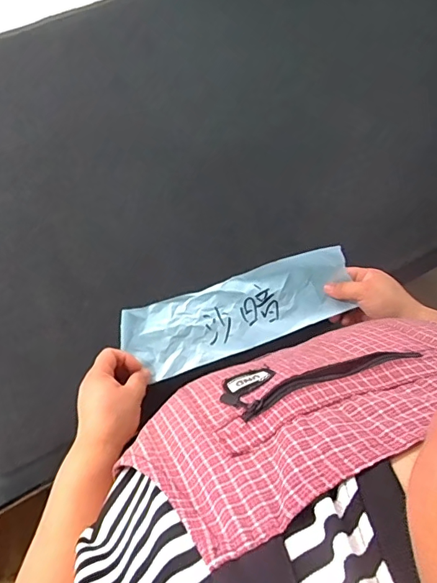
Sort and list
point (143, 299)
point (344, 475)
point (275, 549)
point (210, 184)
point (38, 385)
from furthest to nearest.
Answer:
point (210, 184) > point (143, 299) > point (38, 385) > point (344, 475) > point (275, 549)

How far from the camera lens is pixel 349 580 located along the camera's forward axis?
0.171 m

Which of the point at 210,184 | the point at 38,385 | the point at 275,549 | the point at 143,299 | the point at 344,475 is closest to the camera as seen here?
the point at 275,549

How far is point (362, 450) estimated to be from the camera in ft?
0.761

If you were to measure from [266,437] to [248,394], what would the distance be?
0.157 ft

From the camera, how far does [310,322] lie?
585 millimetres

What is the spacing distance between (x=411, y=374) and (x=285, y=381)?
8.2 cm

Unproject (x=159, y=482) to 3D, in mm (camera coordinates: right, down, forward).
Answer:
(-34, 110, 259)

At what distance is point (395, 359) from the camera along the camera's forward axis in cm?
31.2

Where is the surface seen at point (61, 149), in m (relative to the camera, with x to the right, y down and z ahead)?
(-0.267, -0.240, 0.761)

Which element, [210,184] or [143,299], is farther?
[210,184]

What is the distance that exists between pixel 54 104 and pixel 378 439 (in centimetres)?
80.4

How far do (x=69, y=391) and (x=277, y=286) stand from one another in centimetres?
30.3

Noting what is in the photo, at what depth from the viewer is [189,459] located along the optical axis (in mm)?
275

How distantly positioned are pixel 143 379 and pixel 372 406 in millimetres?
330

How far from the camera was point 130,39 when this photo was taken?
83.1 centimetres

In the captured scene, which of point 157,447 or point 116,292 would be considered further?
point 116,292

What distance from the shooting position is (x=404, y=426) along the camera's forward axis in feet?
0.802

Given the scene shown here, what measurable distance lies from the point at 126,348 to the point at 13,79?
1.792 feet

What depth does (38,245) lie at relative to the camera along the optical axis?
0.671m

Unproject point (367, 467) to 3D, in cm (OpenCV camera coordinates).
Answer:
(7.4, 8.7, 22.2)

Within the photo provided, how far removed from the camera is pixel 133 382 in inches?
20.57

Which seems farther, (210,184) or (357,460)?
(210,184)
